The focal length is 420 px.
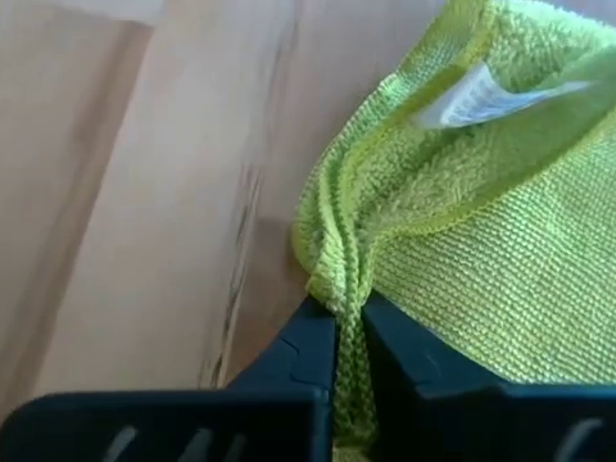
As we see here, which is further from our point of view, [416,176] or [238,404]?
[416,176]

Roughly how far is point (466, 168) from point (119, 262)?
9.9 cm

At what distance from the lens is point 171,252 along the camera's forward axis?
111 mm

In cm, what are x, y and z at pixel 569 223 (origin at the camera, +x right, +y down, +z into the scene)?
(7.6, -0.2, 12.1)

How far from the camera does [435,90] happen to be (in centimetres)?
12.3

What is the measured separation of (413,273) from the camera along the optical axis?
111 millimetres

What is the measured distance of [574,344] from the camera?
4.41 inches

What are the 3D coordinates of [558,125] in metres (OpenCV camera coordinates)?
(0.075, -0.032, 0.124)

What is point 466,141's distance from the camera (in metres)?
0.12

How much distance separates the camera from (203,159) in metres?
0.12

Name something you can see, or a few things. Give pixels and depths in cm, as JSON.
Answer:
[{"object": "lime green towel", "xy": [530, 244], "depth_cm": 11.6}, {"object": "white label", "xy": [479, 95], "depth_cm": 12.4}]

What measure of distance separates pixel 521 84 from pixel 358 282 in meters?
0.08

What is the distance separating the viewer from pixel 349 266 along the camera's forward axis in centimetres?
10.0

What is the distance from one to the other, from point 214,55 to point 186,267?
69mm

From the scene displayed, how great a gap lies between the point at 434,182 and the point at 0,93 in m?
0.13

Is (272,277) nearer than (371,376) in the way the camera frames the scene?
No

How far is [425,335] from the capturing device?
0.250 ft
